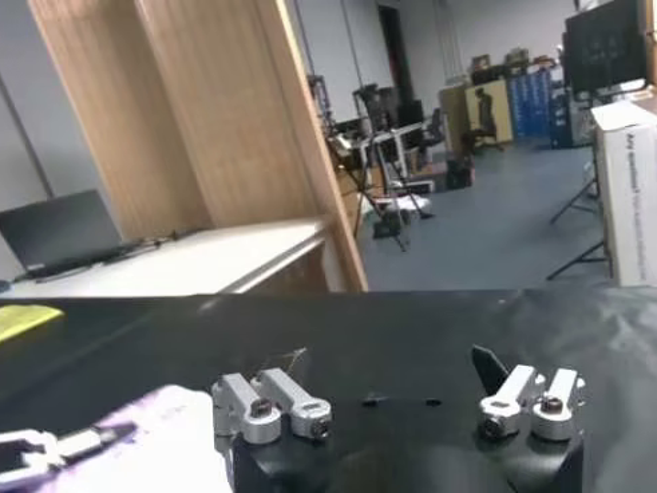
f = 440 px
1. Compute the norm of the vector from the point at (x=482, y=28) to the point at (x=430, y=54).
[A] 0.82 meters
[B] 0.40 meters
A
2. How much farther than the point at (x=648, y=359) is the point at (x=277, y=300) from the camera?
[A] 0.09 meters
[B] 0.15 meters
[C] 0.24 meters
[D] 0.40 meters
D
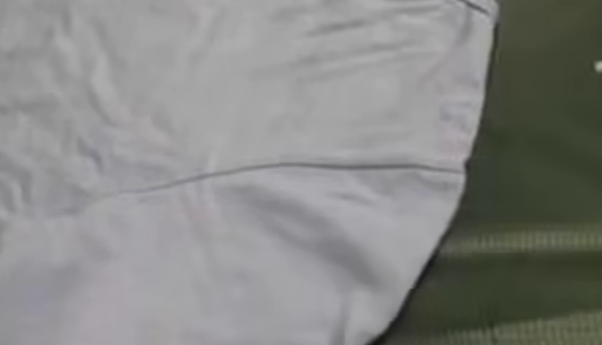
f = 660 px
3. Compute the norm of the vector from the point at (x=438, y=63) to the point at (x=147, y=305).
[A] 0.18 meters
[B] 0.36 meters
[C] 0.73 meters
A
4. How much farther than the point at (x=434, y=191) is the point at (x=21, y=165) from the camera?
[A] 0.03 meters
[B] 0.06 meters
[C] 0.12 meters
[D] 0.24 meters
B
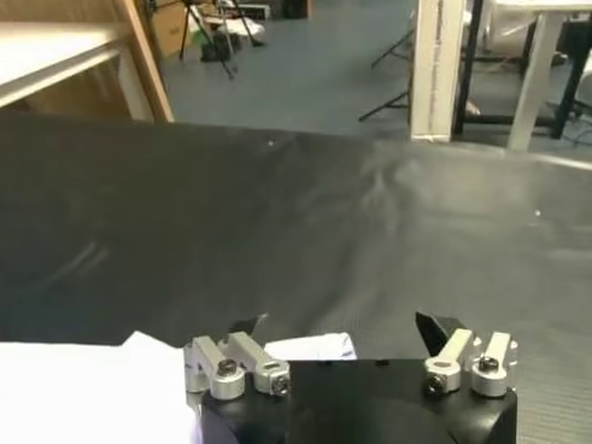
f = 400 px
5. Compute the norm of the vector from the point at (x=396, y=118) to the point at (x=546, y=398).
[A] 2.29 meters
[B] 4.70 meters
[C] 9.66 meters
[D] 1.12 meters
A
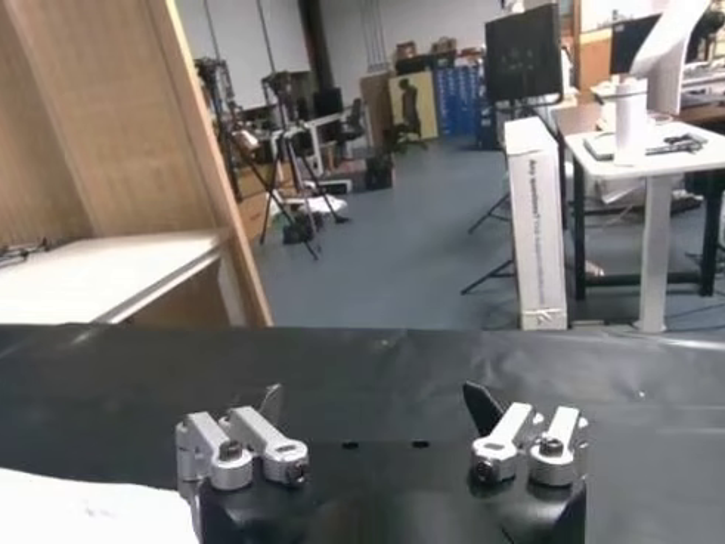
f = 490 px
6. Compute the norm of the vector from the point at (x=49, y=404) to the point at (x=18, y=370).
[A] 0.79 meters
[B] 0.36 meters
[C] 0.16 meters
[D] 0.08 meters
C
